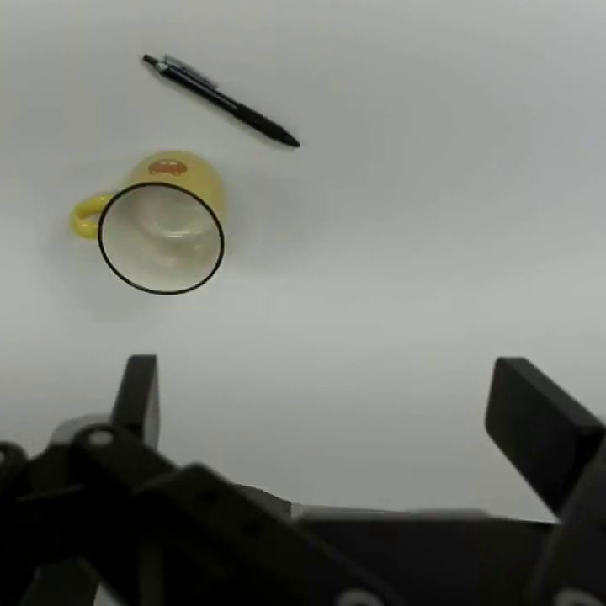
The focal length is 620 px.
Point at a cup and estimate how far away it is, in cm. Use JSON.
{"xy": [154, 221], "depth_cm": 54.6}
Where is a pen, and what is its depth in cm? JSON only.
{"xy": [169, 66], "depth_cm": 47.3}
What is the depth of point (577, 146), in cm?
48.6
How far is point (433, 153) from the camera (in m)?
0.498
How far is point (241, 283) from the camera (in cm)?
58.4
